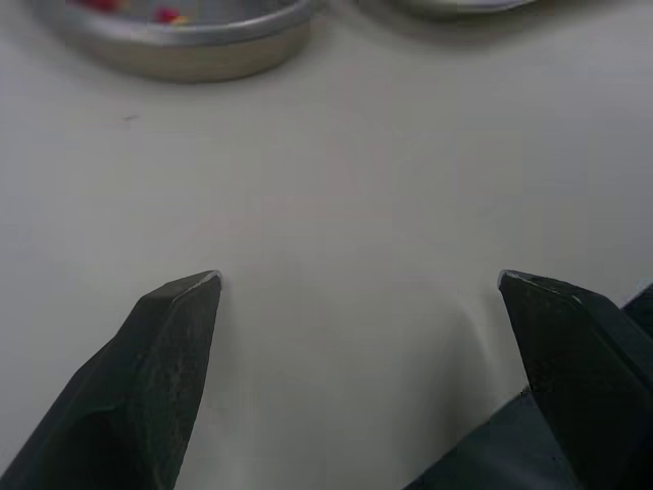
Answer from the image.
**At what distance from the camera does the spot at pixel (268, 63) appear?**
159 millimeters

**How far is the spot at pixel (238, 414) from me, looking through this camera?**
94 millimeters

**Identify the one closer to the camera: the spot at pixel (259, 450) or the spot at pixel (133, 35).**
the spot at pixel (259, 450)

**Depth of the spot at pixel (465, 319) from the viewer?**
116 millimeters

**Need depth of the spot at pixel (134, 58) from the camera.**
135 millimeters

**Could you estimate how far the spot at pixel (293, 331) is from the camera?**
107 millimeters

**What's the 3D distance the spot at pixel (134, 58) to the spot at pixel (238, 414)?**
119 millimeters

